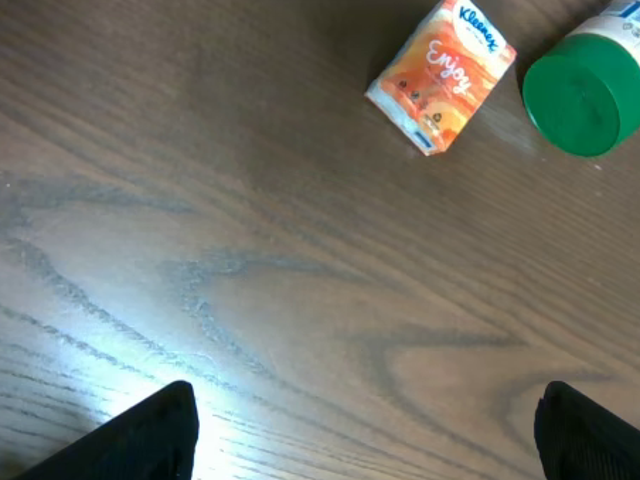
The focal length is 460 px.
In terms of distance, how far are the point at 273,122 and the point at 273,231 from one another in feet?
0.191

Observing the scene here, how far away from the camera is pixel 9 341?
23.0cm

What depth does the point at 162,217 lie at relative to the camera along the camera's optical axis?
24.1cm

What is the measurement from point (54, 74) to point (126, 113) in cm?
3.5

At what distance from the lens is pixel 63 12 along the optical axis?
8.97 inches

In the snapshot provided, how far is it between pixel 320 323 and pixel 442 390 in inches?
3.51

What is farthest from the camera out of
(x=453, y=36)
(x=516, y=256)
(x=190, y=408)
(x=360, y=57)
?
(x=516, y=256)

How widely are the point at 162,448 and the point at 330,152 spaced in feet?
0.643

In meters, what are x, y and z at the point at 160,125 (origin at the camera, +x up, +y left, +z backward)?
(0.057, 0.079, -0.239)

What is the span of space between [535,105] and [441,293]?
128 mm

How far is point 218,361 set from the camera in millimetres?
250

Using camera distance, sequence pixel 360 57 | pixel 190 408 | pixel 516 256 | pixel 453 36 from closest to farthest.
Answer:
pixel 190 408, pixel 453 36, pixel 360 57, pixel 516 256

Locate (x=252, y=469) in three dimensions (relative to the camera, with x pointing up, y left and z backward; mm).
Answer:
(-127, 37, -256)

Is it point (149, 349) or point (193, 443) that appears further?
point (149, 349)

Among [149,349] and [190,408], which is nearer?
[190,408]

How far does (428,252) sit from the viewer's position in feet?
0.888

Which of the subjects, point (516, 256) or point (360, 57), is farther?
point (516, 256)

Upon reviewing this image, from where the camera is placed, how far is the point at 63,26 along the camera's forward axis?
8.98 inches

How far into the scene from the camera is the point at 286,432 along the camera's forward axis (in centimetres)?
25.9

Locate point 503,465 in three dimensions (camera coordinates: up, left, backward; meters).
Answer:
(-0.148, -0.120, -0.288)

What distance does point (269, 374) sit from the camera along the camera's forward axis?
0.838 ft

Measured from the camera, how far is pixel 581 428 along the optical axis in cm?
7.2

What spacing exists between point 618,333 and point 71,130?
354 millimetres
